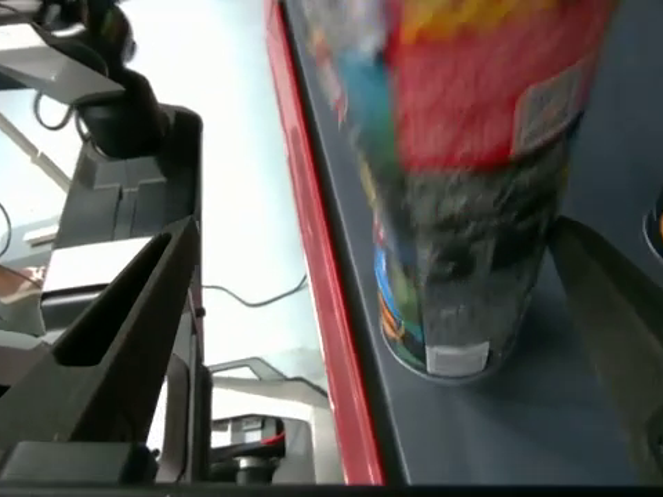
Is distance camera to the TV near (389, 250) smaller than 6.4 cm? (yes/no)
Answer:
I don't see the TV anywhere in the frame.
How far does the spot at (561, 156) lie from the point of view of this shot? Report lengths in cm. No need to be exact.
Answer:
~11 cm
Do you have the can in sight? (yes/no)
Answer:
Yes
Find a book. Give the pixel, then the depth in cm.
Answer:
No book in view, so I can't say.
camera to the spot at (659, 414) distance pls
Report lengths in cm. No need to be exact.
Answer:
~8 cm
